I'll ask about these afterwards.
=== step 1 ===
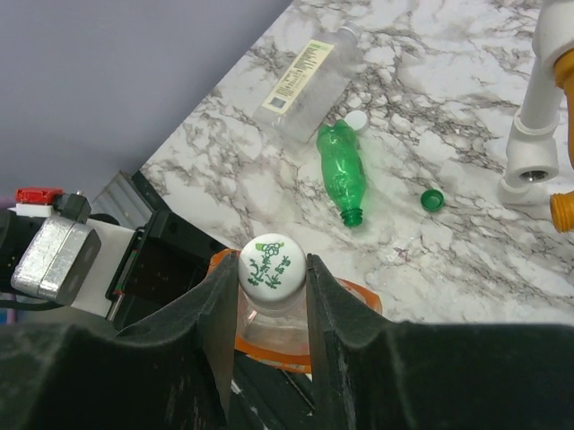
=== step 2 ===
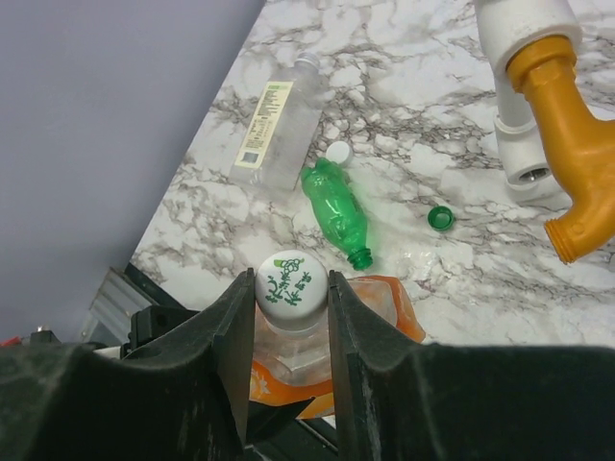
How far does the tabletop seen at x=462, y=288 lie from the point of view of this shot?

43.9 centimetres

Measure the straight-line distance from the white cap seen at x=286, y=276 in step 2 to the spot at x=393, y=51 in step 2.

53.9 centimetres

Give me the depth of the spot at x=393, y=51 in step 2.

57.3 centimetres

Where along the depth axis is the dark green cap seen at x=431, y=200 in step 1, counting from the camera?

47.9 centimetres

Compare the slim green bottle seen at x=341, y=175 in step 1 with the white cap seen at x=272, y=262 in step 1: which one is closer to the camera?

The white cap

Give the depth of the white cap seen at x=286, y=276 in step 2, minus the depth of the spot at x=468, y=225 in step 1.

-31.6 centimetres

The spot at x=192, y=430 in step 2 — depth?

6.1 centimetres

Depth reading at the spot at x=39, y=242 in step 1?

18.0 centimetres

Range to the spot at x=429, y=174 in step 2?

49.4 centimetres

